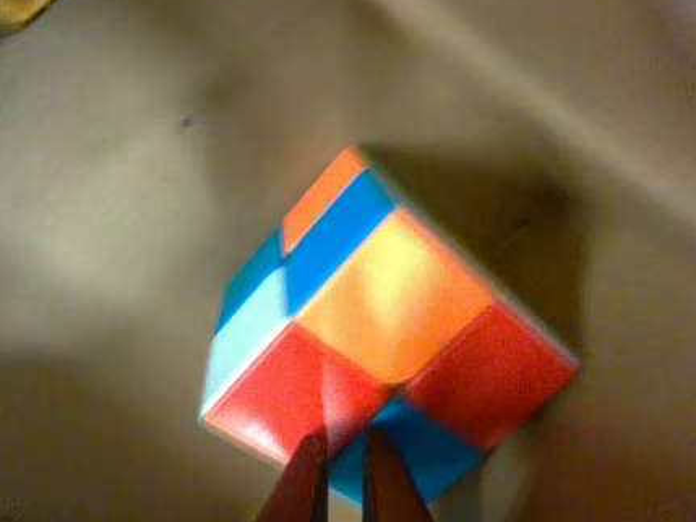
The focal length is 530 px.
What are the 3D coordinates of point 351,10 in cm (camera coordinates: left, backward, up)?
(-0.1, -11.4, 5.4)

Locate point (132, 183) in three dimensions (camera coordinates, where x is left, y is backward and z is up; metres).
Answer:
(0.051, -0.123, 0.018)

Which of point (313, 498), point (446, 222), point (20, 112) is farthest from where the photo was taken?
point (446, 222)

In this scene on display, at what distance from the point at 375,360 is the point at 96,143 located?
3.21 inches

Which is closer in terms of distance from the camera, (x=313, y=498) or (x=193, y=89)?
(x=313, y=498)

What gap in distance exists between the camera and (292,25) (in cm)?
11.4

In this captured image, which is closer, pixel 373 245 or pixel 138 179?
pixel 373 245

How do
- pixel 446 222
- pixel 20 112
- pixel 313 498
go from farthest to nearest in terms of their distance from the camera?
1. pixel 446 222
2. pixel 20 112
3. pixel 313 498

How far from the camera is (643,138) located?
0.14 meters

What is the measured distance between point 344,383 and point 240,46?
0.08 metres

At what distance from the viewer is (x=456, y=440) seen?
9.4 cm

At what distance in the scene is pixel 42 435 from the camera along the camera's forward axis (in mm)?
147

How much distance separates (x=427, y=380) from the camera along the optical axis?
89 millimetres

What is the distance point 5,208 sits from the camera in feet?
0.40

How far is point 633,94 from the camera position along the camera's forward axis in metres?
0.13

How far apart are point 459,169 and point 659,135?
5.2cm

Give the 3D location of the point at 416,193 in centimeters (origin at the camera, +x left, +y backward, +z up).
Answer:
(-1.7, -13.1, 1.7)

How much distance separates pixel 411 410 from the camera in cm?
9.1

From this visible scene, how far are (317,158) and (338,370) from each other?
5.8cm

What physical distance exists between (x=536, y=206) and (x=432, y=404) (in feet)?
0.23

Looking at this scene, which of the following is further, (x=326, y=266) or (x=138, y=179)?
(x=138, y=179)

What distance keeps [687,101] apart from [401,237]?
0.10 metres

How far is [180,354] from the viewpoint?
142 millimetres
